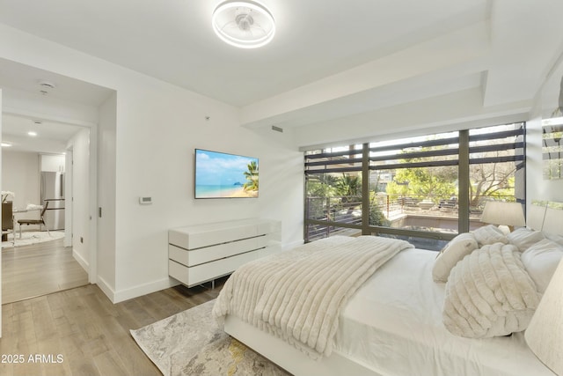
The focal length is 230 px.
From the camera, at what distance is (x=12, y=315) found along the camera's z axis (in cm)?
224

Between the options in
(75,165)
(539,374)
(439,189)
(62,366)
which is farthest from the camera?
(75,165)

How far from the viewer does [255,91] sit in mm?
3209

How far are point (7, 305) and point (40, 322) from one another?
0.69 metres

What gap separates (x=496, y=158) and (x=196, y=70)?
13.0 feet

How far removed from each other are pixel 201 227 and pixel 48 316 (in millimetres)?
1622

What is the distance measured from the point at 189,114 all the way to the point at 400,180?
11.2 ft

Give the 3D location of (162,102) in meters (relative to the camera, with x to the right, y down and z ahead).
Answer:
(-1.50, -1.07, 2.93)

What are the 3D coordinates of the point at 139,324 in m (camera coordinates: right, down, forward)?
(-1.31, 1.26, 2.16)

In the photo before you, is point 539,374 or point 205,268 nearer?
point 539,374

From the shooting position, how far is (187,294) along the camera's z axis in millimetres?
2785

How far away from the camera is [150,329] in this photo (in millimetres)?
2062

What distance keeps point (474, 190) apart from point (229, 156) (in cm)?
356

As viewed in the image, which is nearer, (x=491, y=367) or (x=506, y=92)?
(x=491, y=367)

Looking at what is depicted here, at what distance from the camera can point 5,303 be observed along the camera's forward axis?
2.45 metres

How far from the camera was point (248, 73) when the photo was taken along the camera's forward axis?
2740 mm

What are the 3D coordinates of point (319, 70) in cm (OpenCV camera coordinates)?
(44, -133, 266)

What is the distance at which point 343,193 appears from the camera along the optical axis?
4590 mm

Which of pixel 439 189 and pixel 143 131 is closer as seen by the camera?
pixel 143 131

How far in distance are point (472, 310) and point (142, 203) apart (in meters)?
3.06

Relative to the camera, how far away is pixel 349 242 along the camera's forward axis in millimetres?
2514

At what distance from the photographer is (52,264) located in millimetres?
3723

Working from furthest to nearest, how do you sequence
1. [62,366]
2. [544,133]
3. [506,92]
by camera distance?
[506,92] > [544,133] > [62,366]
